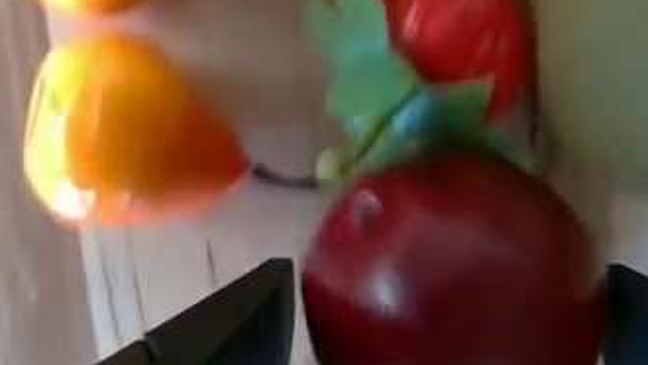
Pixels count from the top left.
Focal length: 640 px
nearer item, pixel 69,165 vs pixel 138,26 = pixel 69,165
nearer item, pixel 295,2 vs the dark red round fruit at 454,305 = dark red round fruit at 454,305
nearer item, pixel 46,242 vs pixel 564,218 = pixel 564,218
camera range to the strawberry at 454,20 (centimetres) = 9
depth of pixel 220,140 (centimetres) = 11
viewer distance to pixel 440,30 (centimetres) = 9
